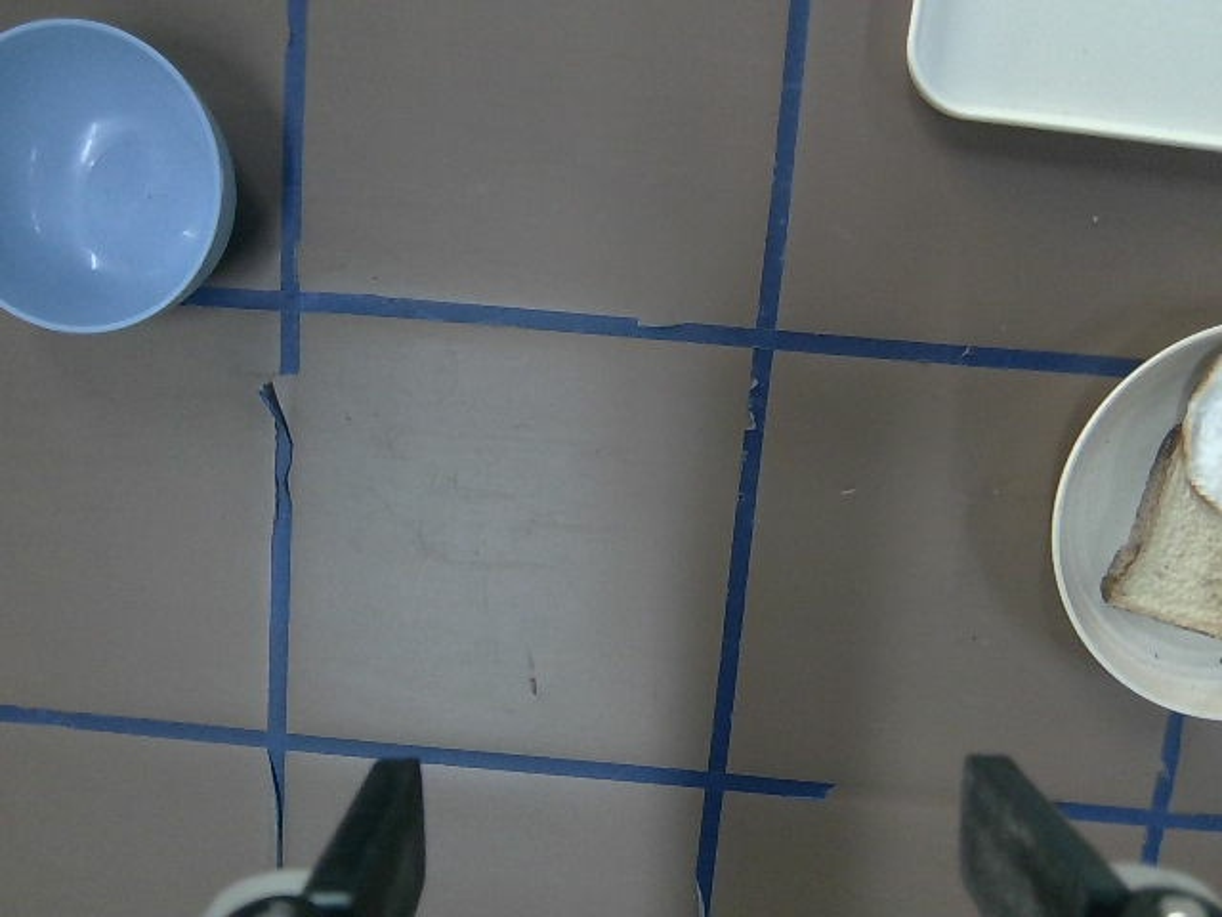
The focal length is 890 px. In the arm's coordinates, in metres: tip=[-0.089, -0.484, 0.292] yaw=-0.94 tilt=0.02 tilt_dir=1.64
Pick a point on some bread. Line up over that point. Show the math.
Bread: pixel (1165, 574)
Spot straight below the gripper: (654, 514)
Error right in the picture ≈ 0.252 m
Error up in the picture ≈ -0.032 m
Picture right, in the arm's axes = (cos(yaw), sin(yaw)) = (cos(-0.94), sin(-0.94)) = (0.590, -0.808)
Picture up, in the arm's axes = (-sin(yaw), cos(yaw)) = (0.808, 0.590)
Move = error right × picture right + error up × picture up = 0.252 × (0.590, -0.808) + (-0.032) × (0.808, 0.590) = (0.123, -0.222) m
New position = tip + move = (-0.089, -0.484) + (0.123, -0.222) = (0.034, -0.706) m
Distance to move = √(0.123² + (-0.222)²) = 0.254 m
Lined up already (within 0.02 m)? 0.254 ≥ 0.02, so no
